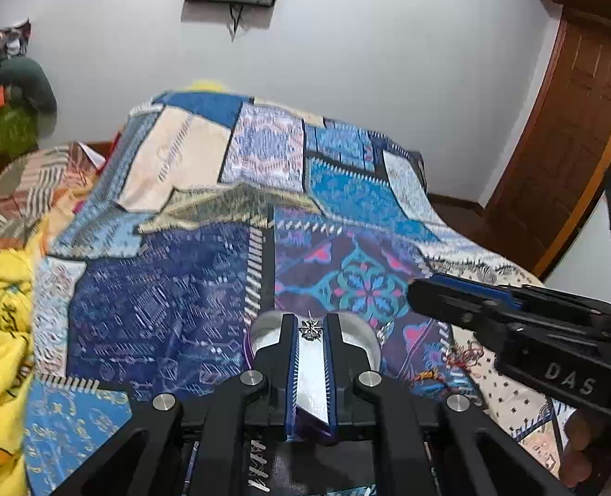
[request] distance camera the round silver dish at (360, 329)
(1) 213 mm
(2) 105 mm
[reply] 1
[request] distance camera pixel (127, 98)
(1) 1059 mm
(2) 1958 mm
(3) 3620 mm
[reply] 1
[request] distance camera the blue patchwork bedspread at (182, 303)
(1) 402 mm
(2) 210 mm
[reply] 2
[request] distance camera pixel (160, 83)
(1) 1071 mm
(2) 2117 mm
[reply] 1
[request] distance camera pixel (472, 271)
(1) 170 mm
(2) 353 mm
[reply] 2
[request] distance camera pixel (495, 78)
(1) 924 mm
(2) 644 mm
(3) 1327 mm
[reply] 3
